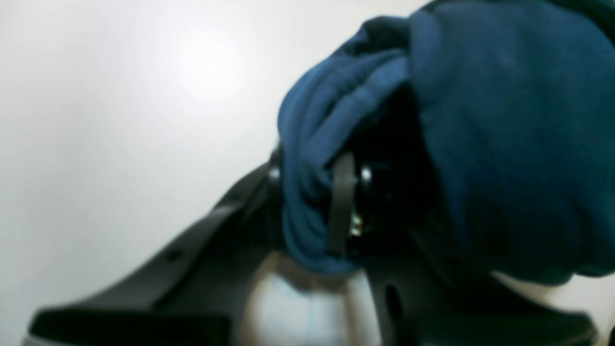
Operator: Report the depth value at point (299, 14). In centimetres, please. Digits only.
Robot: 12.7
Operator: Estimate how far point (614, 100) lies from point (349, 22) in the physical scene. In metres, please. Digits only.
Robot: 0.107
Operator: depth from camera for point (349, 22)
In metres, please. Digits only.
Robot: 0.133
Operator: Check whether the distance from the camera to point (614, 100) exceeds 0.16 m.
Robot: Nope
